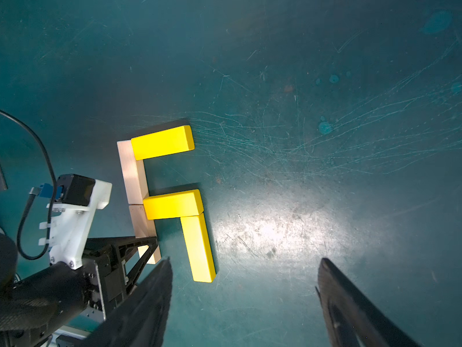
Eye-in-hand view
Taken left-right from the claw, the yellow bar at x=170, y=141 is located 9.0 cm to the left.
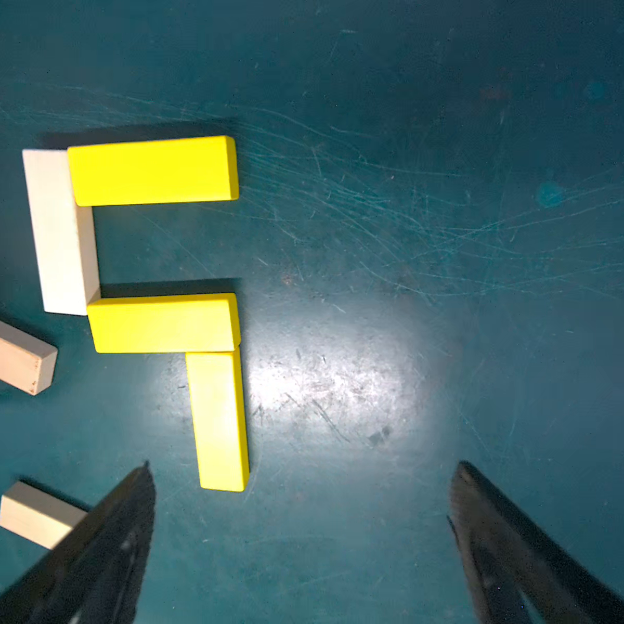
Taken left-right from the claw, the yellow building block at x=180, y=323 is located 6.7 cm to the left.
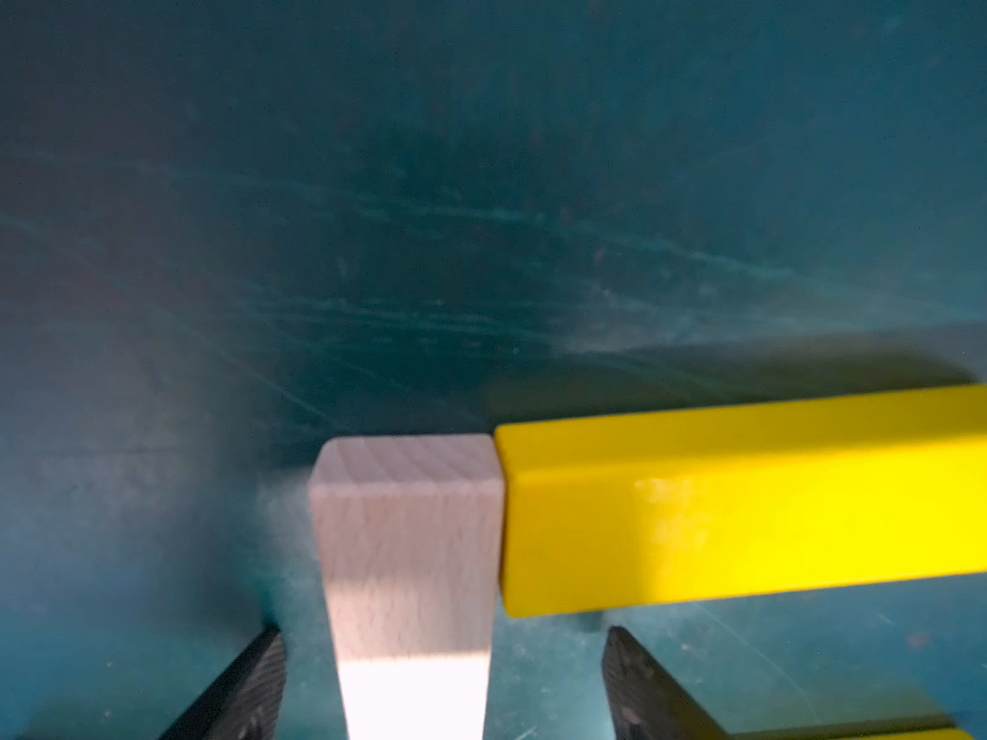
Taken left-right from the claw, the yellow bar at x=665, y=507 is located 3.4 cm to the right.
